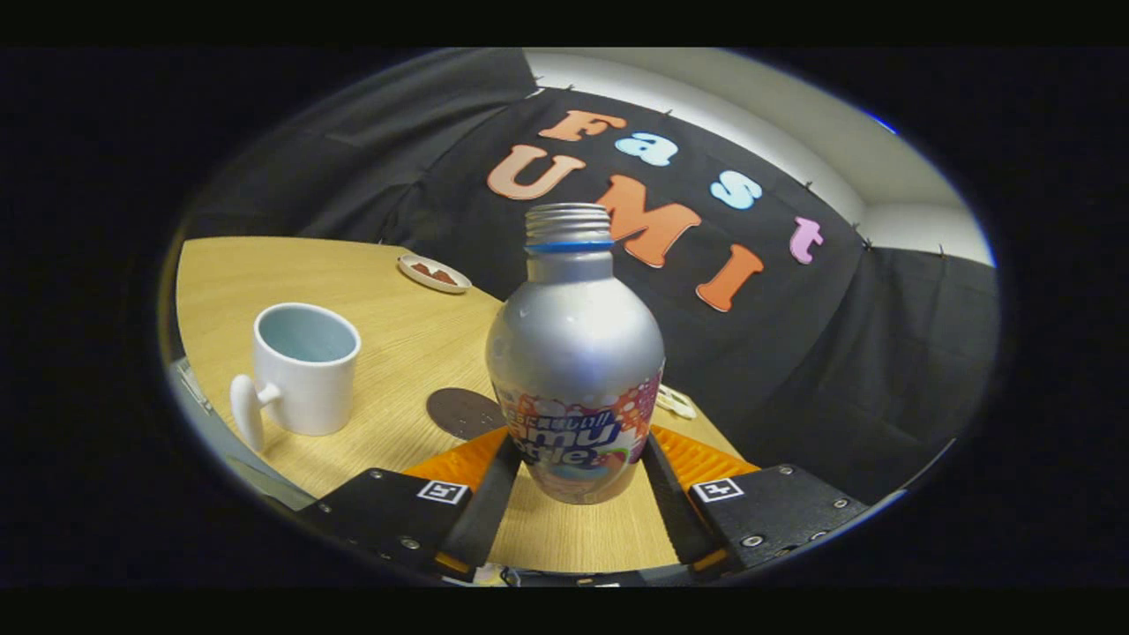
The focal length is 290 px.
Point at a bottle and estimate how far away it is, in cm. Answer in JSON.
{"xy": [574, 340], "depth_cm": 8.5}
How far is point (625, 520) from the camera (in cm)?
23.5
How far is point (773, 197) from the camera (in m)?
0.732
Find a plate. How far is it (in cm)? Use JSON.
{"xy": [437, 283], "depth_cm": 58.8}
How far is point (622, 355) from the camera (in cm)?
8.8
